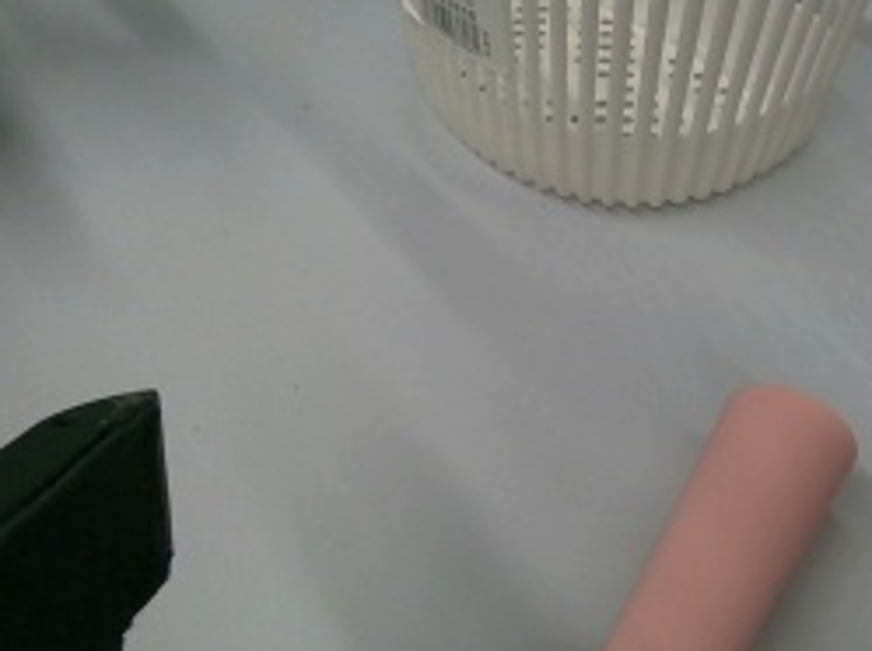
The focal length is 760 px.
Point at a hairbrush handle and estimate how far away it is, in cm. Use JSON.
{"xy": [712, 603], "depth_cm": 14.6}
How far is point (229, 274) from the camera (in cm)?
24.2
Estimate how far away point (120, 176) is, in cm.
27.5
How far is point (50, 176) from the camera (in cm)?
27.9
